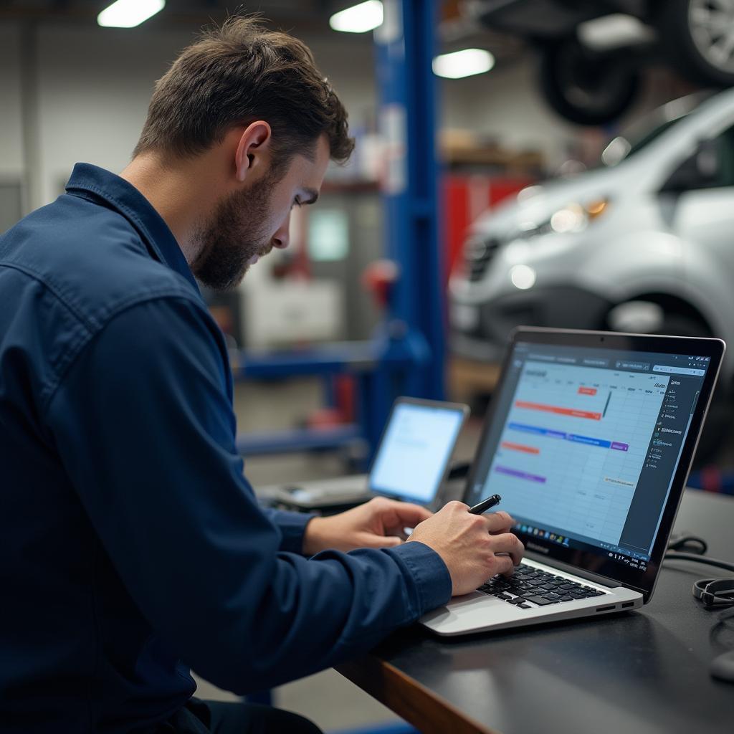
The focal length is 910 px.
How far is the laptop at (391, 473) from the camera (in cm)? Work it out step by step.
Edges: (264, 492), (442, 484)
Physical span ≈ 31.7 cm
Apparent span = √((442 − 264)² + (492 − 484)²) = 178 px
Depth = focal length × physical span ÷ apparent span = 910 × 31.7 ÷ 178 = 162.1 cm
